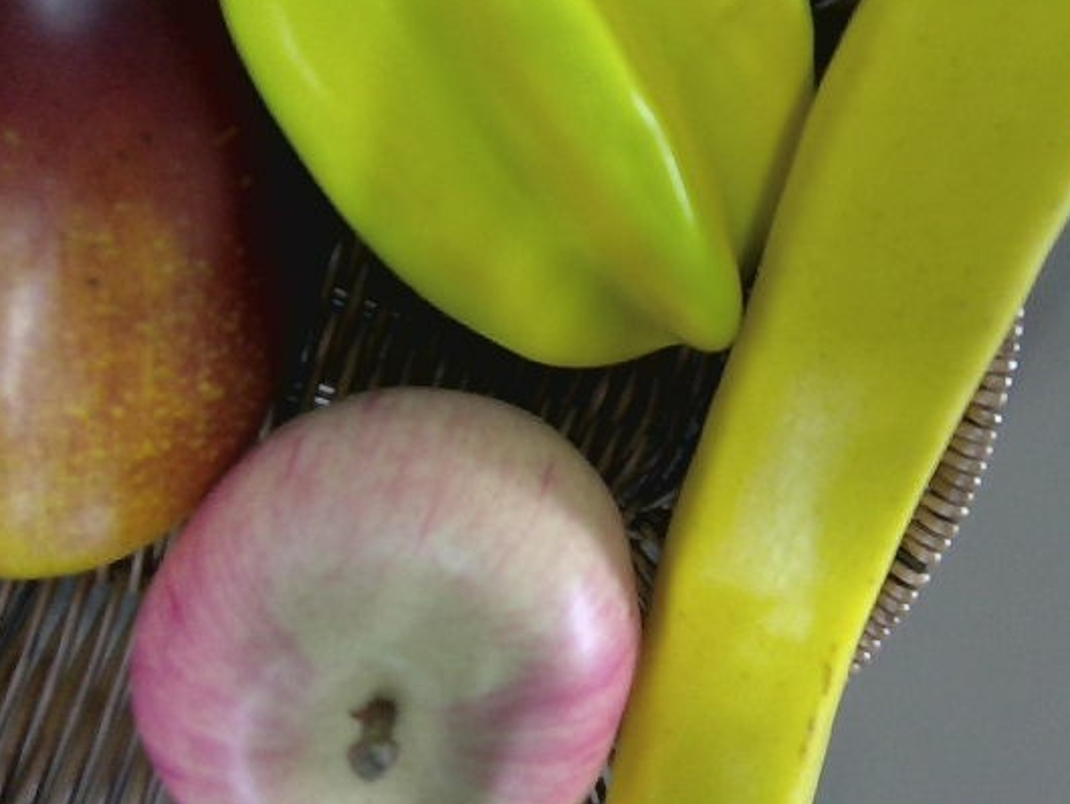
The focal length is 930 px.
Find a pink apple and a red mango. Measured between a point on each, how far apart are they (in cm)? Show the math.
Pink apple: at (386, 623), depth ~ 12.8 cm
Red mango: at (91, 235), depth ~ 11.6 cm
Difference in the image plane ~ 6.2 cm
Depth difference = 12.8 - 11.6 = 1.2 cm
Straight-line distance = sqrt(difference in the image plane**2 + depth difference**2) = sqrt(6.2**2 + 1.2**2) = 6.3 cm
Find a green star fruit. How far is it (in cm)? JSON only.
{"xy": [540, 95], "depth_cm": 10.5}
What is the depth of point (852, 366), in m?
0.130
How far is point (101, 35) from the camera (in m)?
0.112
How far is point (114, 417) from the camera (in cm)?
12.8
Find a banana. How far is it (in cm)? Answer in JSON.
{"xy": [859, 400], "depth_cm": 13.2}
